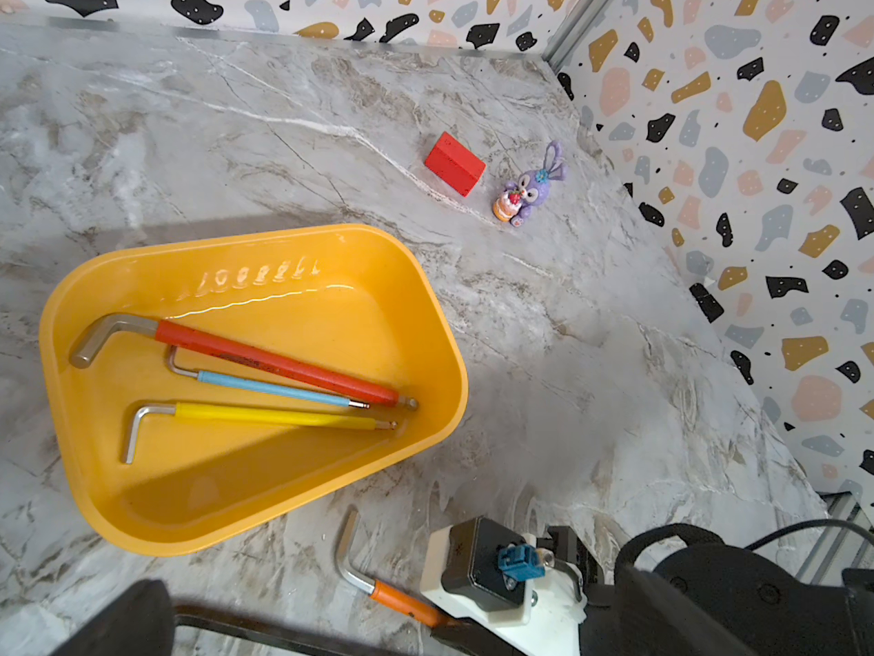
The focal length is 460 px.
Estimate the left/right move needed to align the gripper with the red key at (276, 363). Give it in mm.
=> 83 to the left
Are you pointing at the box at (327, 319) closely enough that the miss is under 40 millimeters? Return a boolean.
=> False
In the approach direction, what's the distance between the fingertips and the box at (327, 319) (mm)? Digits only.
=> 275
the depth at the red key at (276, 363) (mm)? Digits only.
=> 329
